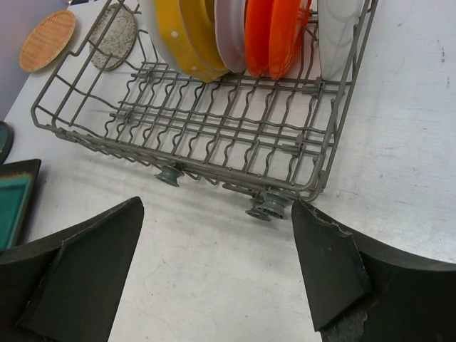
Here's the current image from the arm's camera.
fingertip distance (the yellow plate at (172, 28)): 0.23 meters
